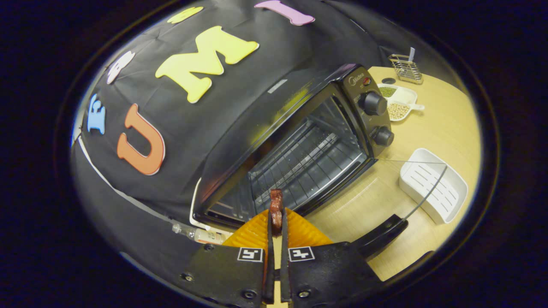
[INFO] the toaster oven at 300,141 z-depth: 37.6 centimeters
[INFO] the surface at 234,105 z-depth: 45.0 centimeters
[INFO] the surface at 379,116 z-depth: 15.1 centimeters
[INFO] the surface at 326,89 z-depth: 12.2 centimeters
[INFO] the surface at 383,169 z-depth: 20.5 centimeters
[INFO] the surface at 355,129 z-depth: 16.9 centimeters
